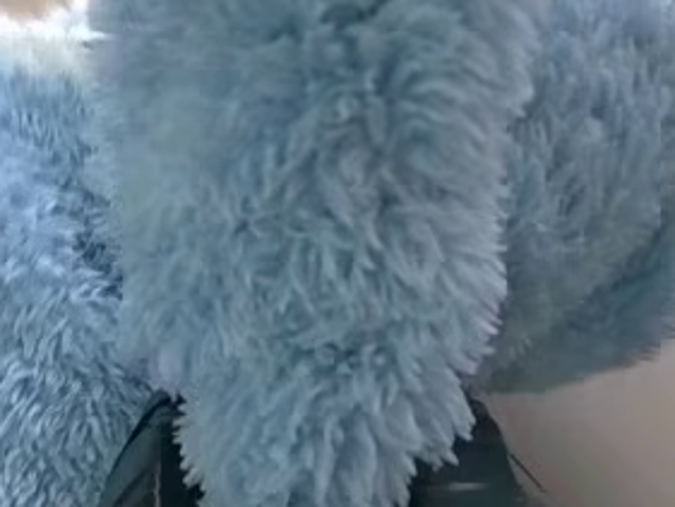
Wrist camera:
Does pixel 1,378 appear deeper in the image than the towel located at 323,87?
Yes.
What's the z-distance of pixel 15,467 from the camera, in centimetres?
8.2 centimetres.
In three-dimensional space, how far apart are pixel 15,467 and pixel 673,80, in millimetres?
64 millimetres.
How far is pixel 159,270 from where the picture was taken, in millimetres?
67 millimetres.
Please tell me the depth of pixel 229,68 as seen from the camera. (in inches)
2.5 inches.
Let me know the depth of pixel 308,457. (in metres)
0.060 metres.
